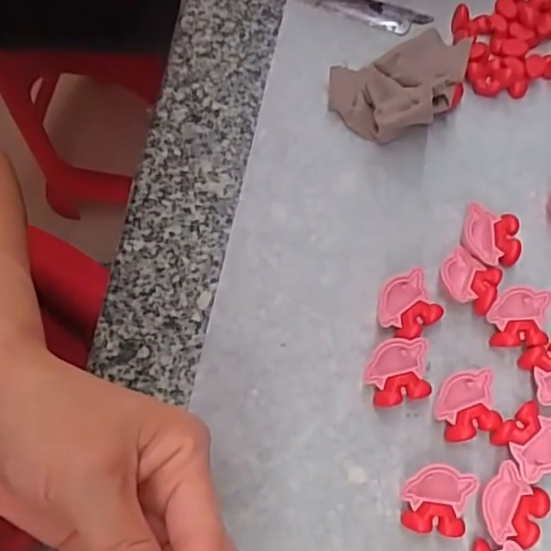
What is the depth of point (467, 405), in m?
0.30
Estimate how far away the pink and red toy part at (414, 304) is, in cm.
32.8
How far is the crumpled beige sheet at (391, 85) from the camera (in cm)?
36.6
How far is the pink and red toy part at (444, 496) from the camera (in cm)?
29.7
